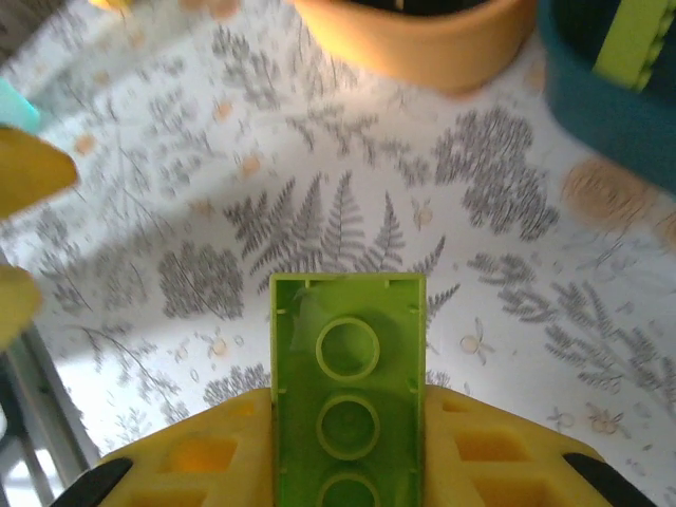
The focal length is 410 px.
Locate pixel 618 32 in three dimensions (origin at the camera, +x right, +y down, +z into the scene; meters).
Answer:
(0.132, -0.105, 0.194)

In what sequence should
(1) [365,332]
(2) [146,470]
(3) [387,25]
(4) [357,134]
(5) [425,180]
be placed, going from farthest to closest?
(4) [357,134], (5) [425,180], (3) [387,25], (1) [365,332], (2) [146,470]

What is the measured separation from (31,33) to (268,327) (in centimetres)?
49.6

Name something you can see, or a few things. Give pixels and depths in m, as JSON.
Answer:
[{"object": "lime green brick", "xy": [349, 370], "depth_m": 0.085}]

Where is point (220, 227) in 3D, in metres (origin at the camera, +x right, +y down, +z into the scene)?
(-0.080, -0.017, 0.274)

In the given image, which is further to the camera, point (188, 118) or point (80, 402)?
point (188, 118)

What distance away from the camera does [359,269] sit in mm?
235

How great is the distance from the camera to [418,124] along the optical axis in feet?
0.82

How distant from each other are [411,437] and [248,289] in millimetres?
184

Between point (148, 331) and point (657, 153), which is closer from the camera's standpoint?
point (657, 153)

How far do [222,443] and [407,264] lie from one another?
0.557 ft

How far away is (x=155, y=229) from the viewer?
0.29 m

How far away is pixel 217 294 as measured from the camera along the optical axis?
0.26 m

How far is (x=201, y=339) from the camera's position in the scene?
0.830 feet

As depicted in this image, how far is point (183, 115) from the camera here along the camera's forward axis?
31.7cm

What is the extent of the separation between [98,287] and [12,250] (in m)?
0.11

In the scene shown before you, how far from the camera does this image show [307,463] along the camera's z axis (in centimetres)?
8.5

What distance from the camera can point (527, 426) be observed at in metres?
0.07
